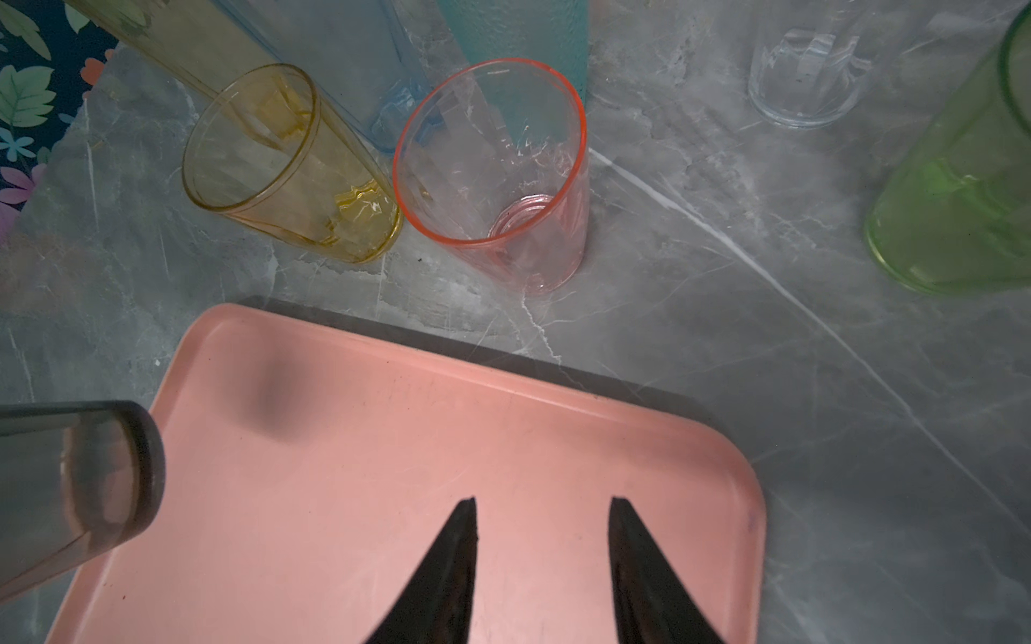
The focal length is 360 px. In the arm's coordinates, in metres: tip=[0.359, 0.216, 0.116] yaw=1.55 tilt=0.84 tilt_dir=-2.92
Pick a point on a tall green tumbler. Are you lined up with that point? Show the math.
Tall green tumbler: at (950, 216)
Going straight down, the gripper lands at: (584, 482)
Error right in the image ≈ 0.149 m
Error up in the image ≈ 0.092 m
Image right, in the arm's axes = (cos(yaw), sin(yaw)) = (cos(1.55), sin(1.55)) = (0.021, 1.000)
Image up, in the arm's axes = (-sin(yaw), cos(yaw)) = (-1.000, 0.021)
Move = error right · image right + error up · image up = 0.149 · (0.021, 1.000) + 0.092 · (-1.000, 0.021) = (-0.089, 0.151) m
Target = tip + move = (0.359, 0.216) + (-0.089, 0.151) = (0.270, 0.367) m
Distance to move = √((-0.089)² + 0.151²) = 0.175 m
Lined up (within 0.02 m)? 0.175 ≥ 0.02, so no
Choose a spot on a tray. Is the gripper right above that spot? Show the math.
Tray: at (331, 434)
Going straight down, the gripper lands at: (584, 482)
Error right in the image ≈ -0.158 m
Error up in the image ≈ 0.023 m
Image right, in the arm's axes = (cos(yaw), sin(yaw)) = (cos(1.55), sin(1.55)) = (0.021, 1.000)
Image up, in the arm's axes = (-sin(yaw), cos(yaw)) = (-1.000, 0.021)
Move = error right · image right + error up · image up = -0.158 · (0.021, 1.000) + 0.023 · (-1.000, 0.021) = (-0.026, -0.158) m
Target = tip + move = (0.359, 0.216) + (-0.026, -0.158) = (0.333, 0.058) m
Distance to move = √((-0.026)² + (-0.158)²) = 0.160 m
Lined up (within 0.02 m)? 0.160 ≥ 0.02, so no
